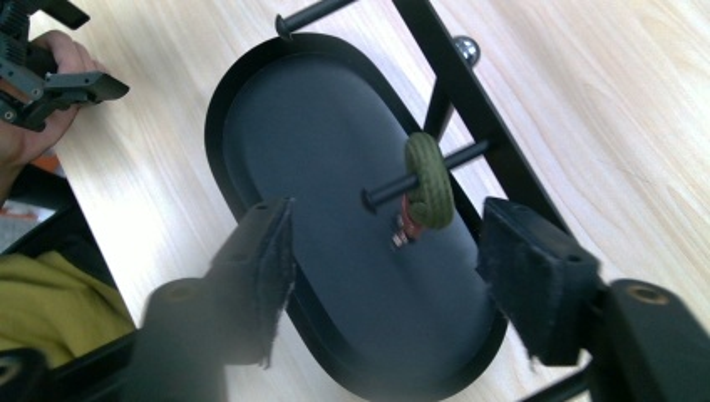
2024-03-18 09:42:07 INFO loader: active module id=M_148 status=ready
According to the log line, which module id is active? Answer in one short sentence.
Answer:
The active module id is M_148.
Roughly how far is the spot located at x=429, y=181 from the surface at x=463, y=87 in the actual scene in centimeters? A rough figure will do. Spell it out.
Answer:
Three centimetres
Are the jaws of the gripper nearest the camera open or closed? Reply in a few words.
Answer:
They are open
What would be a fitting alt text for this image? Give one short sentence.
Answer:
A green ring-shaped object hangs on a black peg above a dark oval tray on a light wooden table.
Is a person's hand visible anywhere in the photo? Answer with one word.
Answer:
Yes
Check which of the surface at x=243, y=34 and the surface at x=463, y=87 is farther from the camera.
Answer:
The surface at x=243, y=34
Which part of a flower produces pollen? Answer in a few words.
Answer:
The anther of the stamen
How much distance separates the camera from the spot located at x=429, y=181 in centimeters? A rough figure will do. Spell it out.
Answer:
Eleven centimetres
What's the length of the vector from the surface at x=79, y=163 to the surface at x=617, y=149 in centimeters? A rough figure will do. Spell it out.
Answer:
Forty-five centimetres
